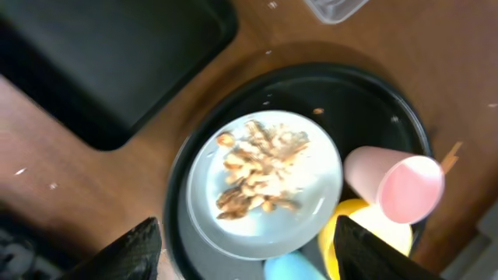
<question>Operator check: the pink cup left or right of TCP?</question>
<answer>right</answer>
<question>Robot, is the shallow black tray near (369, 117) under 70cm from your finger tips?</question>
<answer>yep</answer>
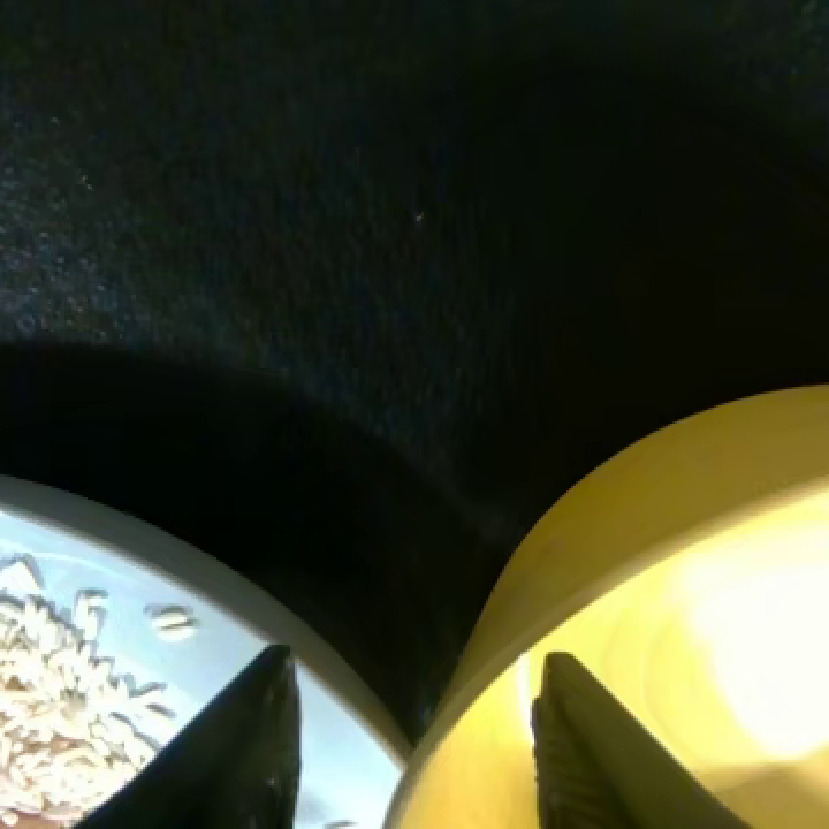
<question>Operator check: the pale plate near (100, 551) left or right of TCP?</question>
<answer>left</answer>
